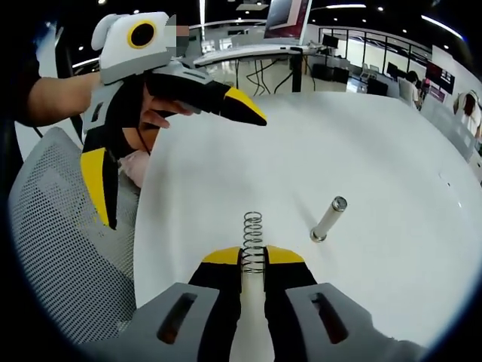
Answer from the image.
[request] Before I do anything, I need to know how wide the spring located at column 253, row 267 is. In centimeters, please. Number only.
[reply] 1.8
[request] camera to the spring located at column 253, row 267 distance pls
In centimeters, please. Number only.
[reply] 11.4
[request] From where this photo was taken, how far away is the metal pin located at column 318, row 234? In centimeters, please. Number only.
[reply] 13.3
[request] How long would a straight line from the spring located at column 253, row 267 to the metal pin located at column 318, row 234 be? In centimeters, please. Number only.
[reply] 6.8
